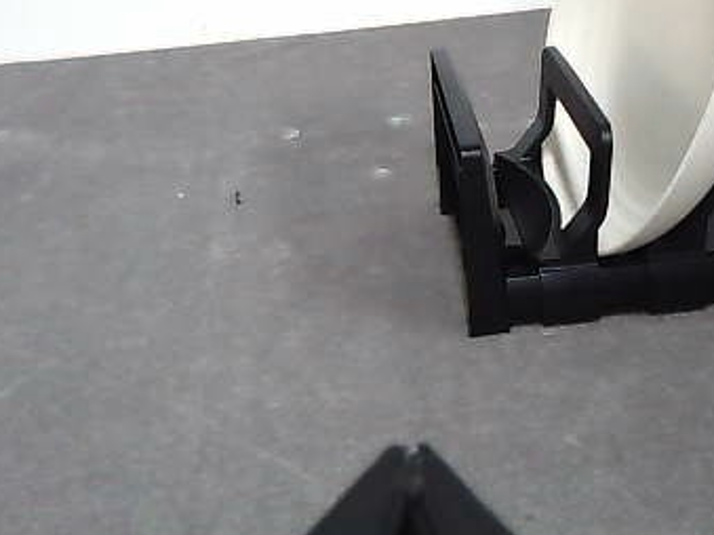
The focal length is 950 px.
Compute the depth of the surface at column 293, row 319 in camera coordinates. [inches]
15.6 in

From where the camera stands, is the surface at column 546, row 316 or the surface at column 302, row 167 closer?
The surface at column 546, row 316

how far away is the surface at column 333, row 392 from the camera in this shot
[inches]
13.8 in

